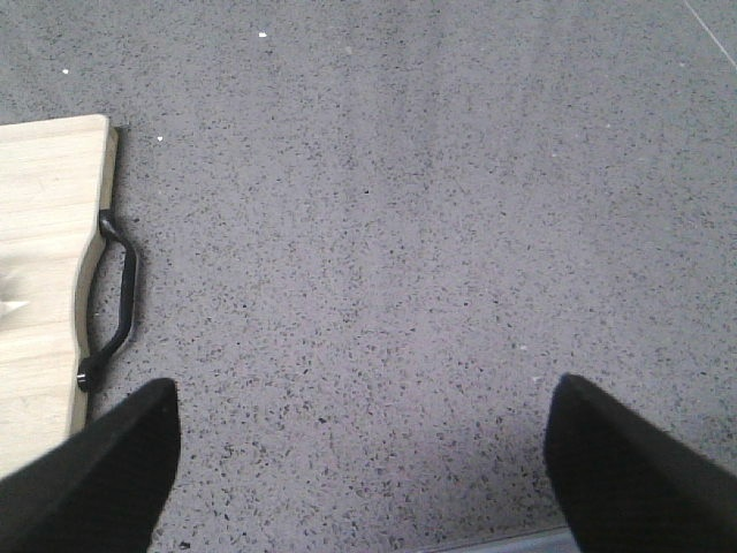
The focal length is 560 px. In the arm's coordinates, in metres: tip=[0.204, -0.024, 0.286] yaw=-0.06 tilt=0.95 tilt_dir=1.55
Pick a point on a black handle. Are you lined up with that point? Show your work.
Black handle: at (128, 283)
Where the gripper would land if lowered straight down: (399, 542)
Offset right in the image ≈ -0.148 m
Offset up in the image ≈ 0.135 m
Image right, in the arm's axes = (cos(yaw), sin(yaw)) = (cos(-0.06), sin(-0.06)) = (0.998, -0.060)
Image up, in the arm's axes = (-sin(yaw), cos(yaw)) = (0.060, 0.998)
Move = offset right · image right + offset up · image up = -0.148 · (0.998, -0.060) + 0.135 · (0.060, 0.998) = (-0.140, 0.144) m
New position = tip + move = (0.204, -0.024) + (-0.140, 0.144) = (0.064, 0.120) m
Length of the move = √((-0.140)² + 0.144²) = 0.201 m
Lined up (within 0.02 m)? 0.201 ≥ 0.02, so no
